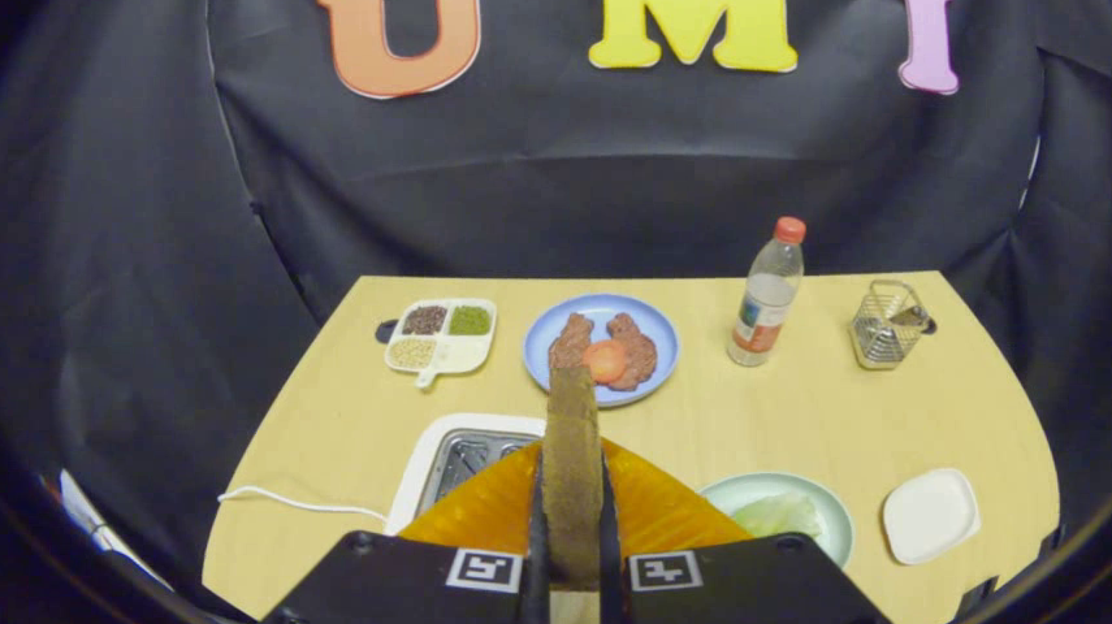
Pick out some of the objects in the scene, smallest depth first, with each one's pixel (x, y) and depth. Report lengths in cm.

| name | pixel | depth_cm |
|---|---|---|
| lettuce leaf | [788, 511] | 31.3 |
| light green plate | [727, 495] | 33.9 |
| metal wire basket | [890, 320] | 42.7 |
| clear plastic bottle | [775, 274] | 43.1 |
| brown cooked meat | [640, 351] | 53.6 |
| brown cooked meat | [567, 351] | 54.0 |
| blue plate | [600, 308] | 61.7 |

